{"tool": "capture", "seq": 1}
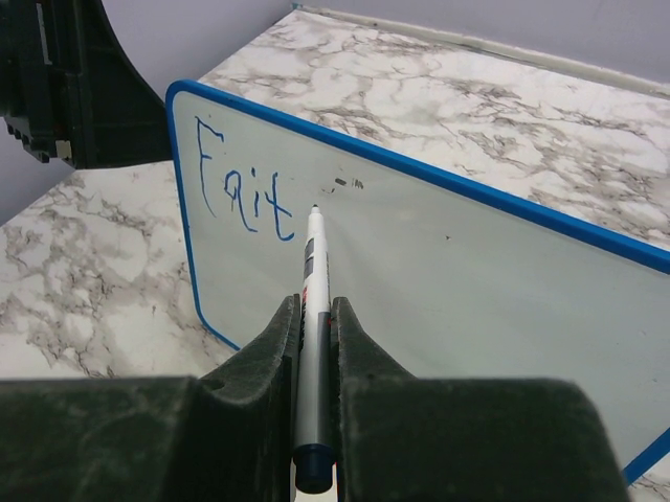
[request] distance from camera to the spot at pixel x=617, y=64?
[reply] 526 mm
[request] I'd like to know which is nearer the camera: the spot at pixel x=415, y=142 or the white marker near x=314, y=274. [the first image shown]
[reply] The white marker near x=314, y=274
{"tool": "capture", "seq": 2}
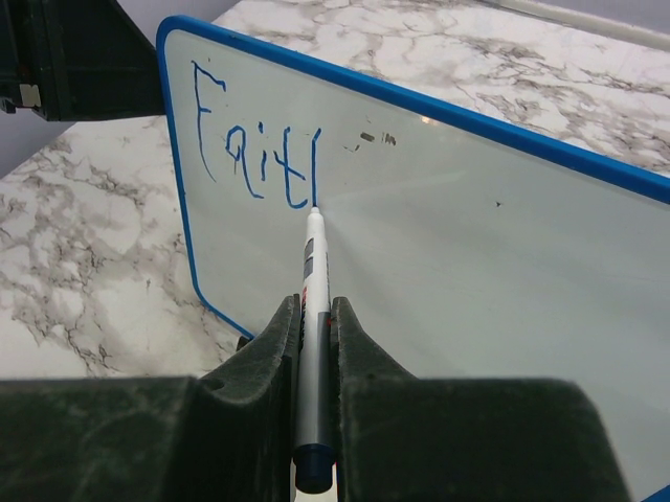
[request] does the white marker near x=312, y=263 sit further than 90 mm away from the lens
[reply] Yes
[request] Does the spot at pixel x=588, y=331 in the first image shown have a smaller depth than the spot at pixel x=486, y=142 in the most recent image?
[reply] No
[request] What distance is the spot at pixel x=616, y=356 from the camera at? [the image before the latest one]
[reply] 163 mm
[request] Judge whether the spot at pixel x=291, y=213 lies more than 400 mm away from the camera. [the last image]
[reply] No
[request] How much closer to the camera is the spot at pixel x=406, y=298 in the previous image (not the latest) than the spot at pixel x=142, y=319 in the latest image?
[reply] 143 mm
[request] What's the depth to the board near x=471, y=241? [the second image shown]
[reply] 163 mm
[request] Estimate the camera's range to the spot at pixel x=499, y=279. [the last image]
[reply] 164 mm
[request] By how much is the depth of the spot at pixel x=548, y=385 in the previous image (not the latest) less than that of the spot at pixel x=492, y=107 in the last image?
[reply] 403 mm
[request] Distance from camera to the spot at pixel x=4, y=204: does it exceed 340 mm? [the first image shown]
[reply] Yes
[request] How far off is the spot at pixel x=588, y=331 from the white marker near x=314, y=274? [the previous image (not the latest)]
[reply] 113 mm
